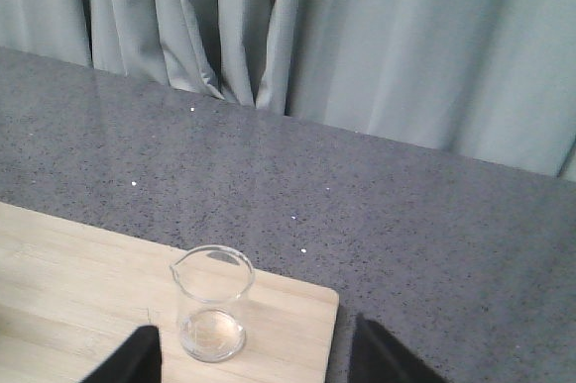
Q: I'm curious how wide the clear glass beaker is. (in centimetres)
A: 4.1
